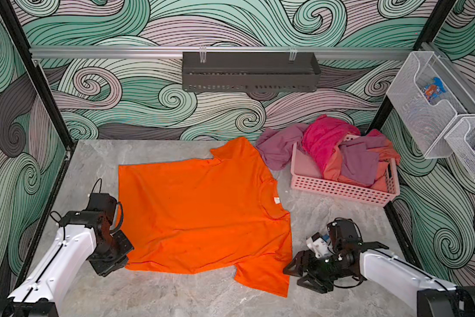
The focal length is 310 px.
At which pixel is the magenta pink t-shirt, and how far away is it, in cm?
(322, 137), 108.9 cm
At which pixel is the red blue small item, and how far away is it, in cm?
(435, 89), 84.1 cm
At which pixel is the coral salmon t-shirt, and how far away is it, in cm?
(387, 155), 108.7 cm
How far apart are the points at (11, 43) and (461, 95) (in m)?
1.239
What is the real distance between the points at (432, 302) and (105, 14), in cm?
99.8
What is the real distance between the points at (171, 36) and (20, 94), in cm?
50.0
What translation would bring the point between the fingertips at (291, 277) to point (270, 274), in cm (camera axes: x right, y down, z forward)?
-5.3, 0.1, 2.8
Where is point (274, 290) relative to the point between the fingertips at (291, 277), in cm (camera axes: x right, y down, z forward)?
-4.7, 3.7, 0.2
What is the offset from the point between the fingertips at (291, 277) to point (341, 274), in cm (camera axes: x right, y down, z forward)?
8.1, -5.5, -13.5
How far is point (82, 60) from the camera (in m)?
1.014
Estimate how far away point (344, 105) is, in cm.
116.1
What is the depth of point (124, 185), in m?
1.102
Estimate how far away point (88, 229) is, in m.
0.582
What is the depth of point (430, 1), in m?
0.867
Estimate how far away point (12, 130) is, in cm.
92.2
